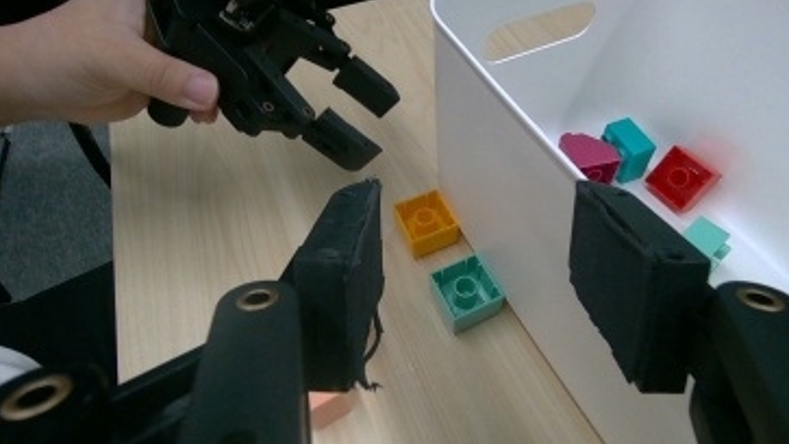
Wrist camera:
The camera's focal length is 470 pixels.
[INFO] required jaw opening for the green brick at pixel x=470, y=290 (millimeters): 34
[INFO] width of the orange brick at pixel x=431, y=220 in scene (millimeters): 33
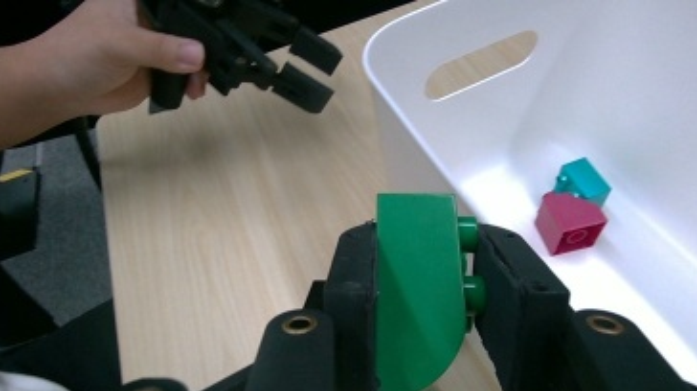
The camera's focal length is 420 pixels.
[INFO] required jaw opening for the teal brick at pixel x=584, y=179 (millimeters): 34
